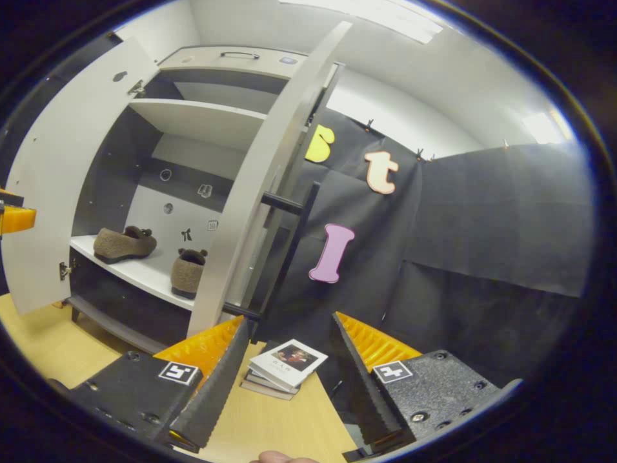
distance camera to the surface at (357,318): 94.2 cm.
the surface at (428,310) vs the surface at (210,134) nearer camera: The surface at (210,134).
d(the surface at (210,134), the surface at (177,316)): 65.0 cm.
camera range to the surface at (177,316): 51.6 cm.
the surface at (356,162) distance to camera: 92.3 cm.
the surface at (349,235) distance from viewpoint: 91.9 cm.
